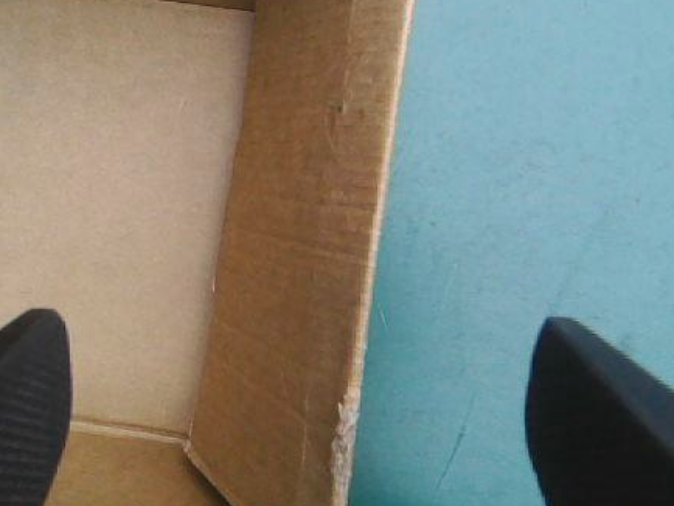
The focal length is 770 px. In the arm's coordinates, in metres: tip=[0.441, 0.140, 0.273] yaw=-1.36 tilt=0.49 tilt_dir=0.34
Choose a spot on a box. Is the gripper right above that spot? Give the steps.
Box: pixel (101, 101)
Going straight down, the gripper lands at: (321, 303)
Gap right in the image ≈ -0.090 m
Gap up in the image ≈ 0.080 m
Image right, in the arm's axes = (cos(yaw), sin(yaw)) = (cos(-1.36), sin(-1.36)) = (0.209, -0.978)
Image up, in the arm's axes = (-sin(yaw), cos(yaw)) = (0.978, 0.209)
Move = gap right × image right + gap up × image up = -0.090 × (0.209, -0.978) + 0.080 × (0.978, 0.209) = (0.059, 0.105) m
Goal = tip + move = (0.441, 0.140) + (0.059, 0.105) = (0.500, 0.245) m
Length of the move = √(0.059² + 0.105²) = 0.120 m
Lined up (within 0.02 m)? 0.120 ≥ 0.02, so no
